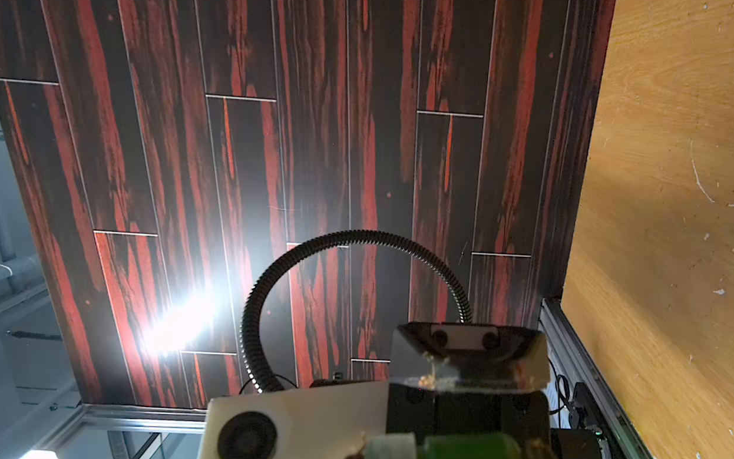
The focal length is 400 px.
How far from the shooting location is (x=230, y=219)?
2.542ft

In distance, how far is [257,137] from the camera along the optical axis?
28.32 inches

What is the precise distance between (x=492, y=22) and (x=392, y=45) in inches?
6.26

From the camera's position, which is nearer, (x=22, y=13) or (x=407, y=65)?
(x=407, y=65)

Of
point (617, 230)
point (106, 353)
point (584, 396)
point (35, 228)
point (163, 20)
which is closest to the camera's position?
point (617, 230)

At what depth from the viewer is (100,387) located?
0.946 meters

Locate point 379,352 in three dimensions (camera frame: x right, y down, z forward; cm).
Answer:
(3.2, 23.6, 81.3)

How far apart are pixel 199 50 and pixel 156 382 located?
637mm

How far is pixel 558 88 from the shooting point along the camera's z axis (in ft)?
1.994

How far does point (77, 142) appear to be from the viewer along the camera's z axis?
2.534 ft

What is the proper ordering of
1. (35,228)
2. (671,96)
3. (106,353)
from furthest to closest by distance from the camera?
(106,353) > (35,228) > (671,96)

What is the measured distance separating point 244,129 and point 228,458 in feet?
2.066

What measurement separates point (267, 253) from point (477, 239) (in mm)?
395

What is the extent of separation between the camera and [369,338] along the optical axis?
808mm

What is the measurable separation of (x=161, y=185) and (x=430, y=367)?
29.24 inches

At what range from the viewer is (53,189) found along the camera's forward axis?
80.8 cm

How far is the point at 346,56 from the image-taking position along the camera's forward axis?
655 millimetres

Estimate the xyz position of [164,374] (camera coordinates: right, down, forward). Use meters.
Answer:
(-0.415, 0.288, 0.909)

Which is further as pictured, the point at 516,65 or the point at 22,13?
the point at 22,13

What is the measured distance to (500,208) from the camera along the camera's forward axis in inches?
26.86

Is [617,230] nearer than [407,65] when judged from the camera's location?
Yes

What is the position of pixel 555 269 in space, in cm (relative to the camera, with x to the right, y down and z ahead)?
(36.0, 7.0, 69.6)

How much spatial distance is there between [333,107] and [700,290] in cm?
56.4
